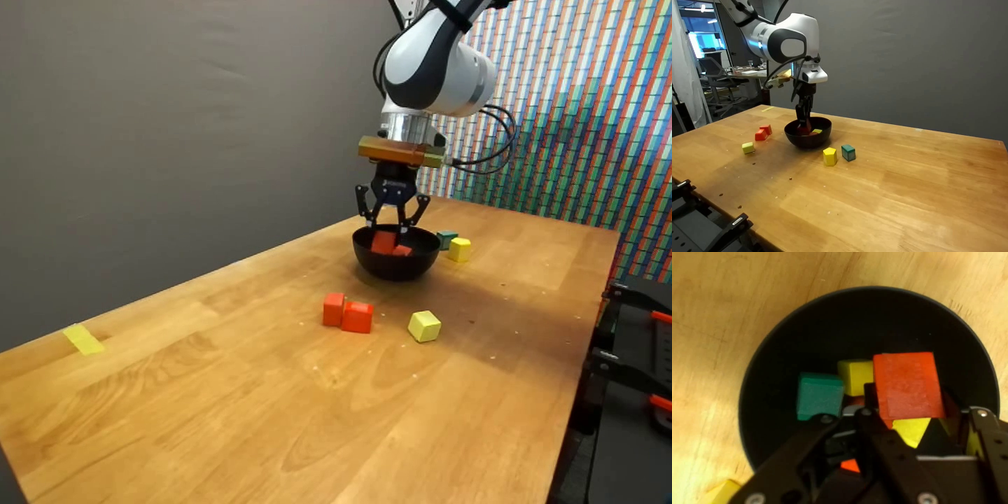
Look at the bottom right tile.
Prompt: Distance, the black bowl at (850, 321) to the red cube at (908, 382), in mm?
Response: 72 millimetres

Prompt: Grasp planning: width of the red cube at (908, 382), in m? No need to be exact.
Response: 0.04 metres

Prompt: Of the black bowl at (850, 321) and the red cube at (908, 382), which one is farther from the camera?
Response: the black bowl

